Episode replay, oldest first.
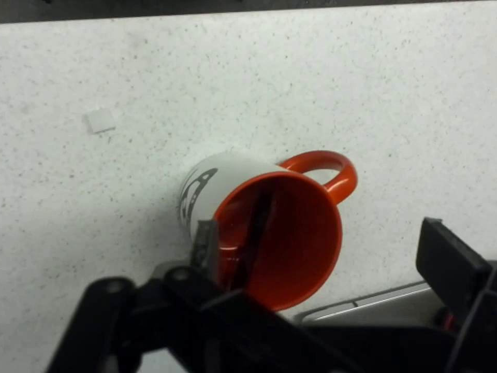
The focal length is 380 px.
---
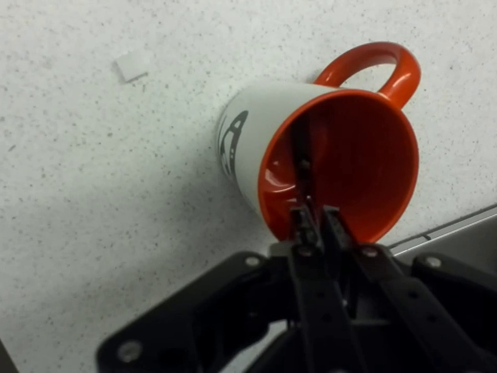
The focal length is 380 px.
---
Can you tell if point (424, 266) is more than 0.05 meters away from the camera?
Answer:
yes
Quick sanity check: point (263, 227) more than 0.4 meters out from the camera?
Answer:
no
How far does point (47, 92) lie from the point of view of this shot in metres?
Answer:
0.219 meters
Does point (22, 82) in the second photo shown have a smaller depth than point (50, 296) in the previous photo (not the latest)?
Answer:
yes
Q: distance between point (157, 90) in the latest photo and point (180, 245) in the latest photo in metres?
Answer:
0.105 meters
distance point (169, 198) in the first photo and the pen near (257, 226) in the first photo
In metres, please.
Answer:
0.069 meters
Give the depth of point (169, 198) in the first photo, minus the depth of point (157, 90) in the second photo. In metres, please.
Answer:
0.047 meters
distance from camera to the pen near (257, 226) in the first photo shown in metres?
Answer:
0.278 meters
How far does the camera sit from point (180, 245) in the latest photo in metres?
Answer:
0.265 meters
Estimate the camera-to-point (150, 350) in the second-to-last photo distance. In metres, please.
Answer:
0.115 meters
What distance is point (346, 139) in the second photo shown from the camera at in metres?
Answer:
0.238 meters
